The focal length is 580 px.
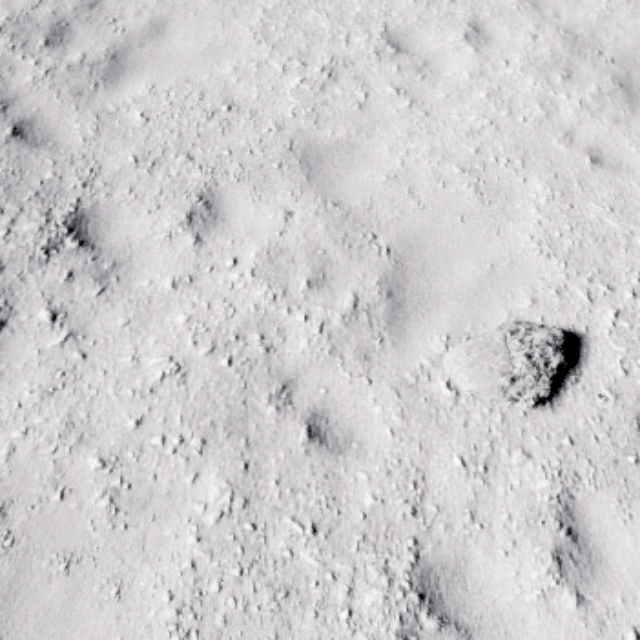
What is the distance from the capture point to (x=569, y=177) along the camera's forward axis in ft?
19.1

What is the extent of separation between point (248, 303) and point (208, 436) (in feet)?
3.78

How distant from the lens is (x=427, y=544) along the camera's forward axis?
14.6 feet

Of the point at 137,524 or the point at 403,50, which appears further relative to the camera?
the point at 403,50

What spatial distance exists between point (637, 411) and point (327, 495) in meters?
2.64

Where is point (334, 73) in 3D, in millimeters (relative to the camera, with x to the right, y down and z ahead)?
(179, -2885, 6484)

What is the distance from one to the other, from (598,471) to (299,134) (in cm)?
427

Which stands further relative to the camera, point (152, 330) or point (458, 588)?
point (152, 330)

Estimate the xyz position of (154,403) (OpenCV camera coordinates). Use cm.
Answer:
(-123, 59, 486)

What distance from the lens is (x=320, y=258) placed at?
5.46 meters

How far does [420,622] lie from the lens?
13.9 ft

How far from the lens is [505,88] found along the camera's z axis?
639 centimetres

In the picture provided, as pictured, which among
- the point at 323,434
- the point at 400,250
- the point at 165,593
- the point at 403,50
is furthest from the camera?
the point at 403,50

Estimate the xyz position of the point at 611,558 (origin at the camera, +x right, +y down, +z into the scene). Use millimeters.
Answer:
(2161, 1721, 4357)

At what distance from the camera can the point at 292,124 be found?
615 centimetres

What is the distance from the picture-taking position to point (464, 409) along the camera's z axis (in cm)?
484

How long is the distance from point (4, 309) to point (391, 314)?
317cm

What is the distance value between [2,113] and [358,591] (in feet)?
18.0

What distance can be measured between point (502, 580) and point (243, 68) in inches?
222

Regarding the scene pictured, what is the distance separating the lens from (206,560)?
439 centimetres

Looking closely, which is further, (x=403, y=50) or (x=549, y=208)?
(x=403, y=50)

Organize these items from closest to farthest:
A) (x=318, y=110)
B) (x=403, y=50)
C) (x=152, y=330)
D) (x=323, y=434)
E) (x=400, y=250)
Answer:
1. (x=323, y=434)
2. (x=152, y=330)
3. (x=400, y=250)
4. (x=318, y=110)
5. (x=403, y=50)

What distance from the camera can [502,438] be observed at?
4.74 m
